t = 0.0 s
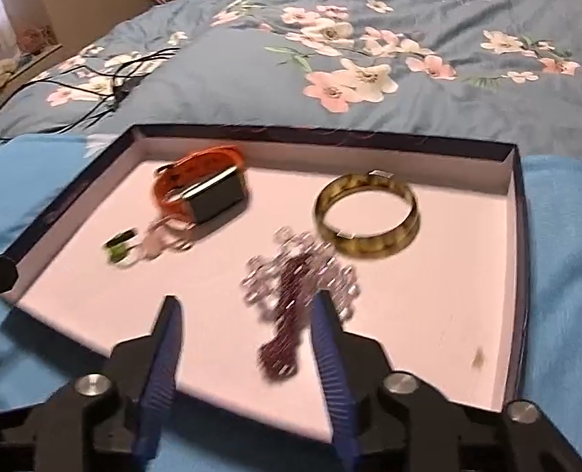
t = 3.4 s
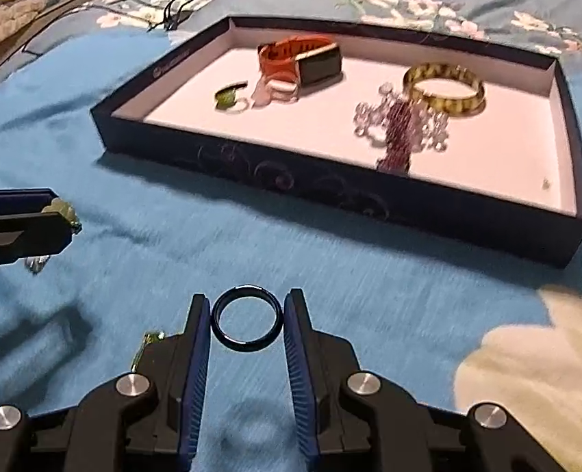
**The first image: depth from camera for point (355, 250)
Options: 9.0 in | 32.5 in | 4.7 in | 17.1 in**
9.0 in

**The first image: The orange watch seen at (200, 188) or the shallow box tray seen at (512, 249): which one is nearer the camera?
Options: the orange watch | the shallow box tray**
the shallow box tray

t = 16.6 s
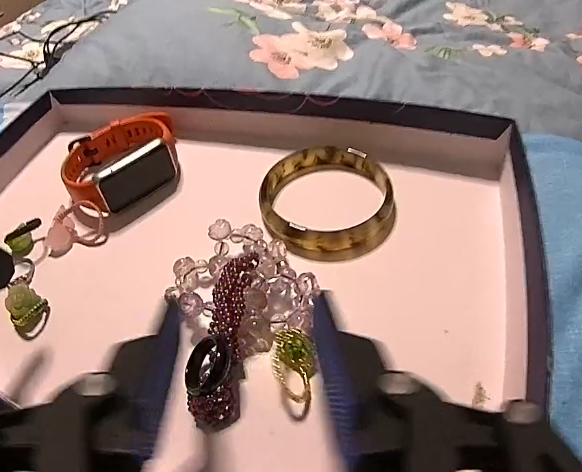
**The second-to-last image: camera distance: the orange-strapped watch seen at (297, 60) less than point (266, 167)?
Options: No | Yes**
No

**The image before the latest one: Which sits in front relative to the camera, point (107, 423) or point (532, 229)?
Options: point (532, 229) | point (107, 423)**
point (107, 423)

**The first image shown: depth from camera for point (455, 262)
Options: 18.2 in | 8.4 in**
8.4 in

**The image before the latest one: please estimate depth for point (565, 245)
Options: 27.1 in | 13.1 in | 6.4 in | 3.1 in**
6.4 in

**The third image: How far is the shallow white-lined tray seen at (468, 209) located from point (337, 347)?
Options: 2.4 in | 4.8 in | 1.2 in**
4.8 in

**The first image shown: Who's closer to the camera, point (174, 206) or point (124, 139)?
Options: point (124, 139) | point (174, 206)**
point (174, 206)

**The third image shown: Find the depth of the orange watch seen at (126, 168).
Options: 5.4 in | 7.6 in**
7.6 in

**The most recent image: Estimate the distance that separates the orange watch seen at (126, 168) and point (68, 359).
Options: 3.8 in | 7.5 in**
3.8 in

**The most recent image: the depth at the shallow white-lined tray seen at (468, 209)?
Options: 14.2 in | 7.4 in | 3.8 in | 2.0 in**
7.4 in

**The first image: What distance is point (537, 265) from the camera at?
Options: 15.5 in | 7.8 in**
7.8 in

